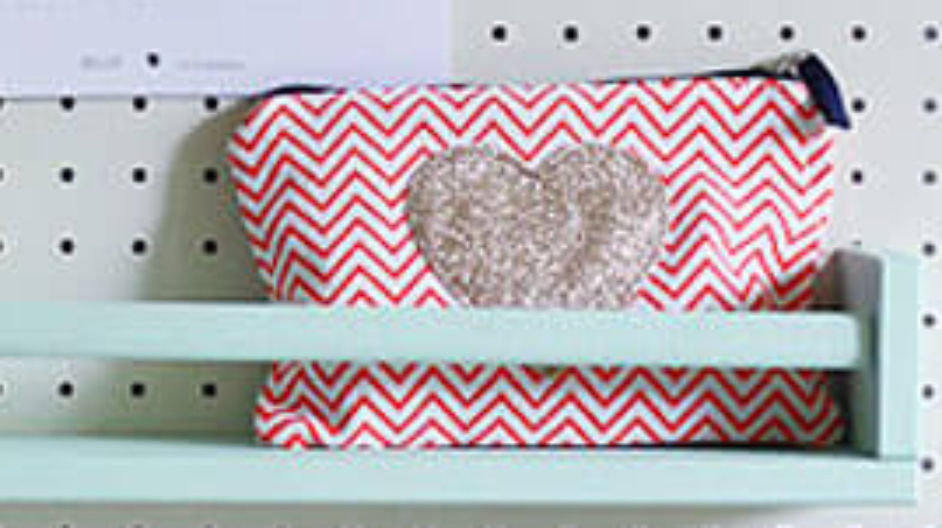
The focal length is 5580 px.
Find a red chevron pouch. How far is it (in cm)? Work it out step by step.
Position in the image: (548, 246)
Edges: (250, 246), (824, 236)
Span in the image = √((824 − 250)² + (246 − 236)²) = 574 px
True span ≈ 19.6 cm
Depth = focal length × true span ÷ span in the image = 5580 × 19.6 ÷ 574 = 190.5 cm
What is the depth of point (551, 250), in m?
1.911
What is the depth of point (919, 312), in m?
1.900
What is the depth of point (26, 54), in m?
1.935
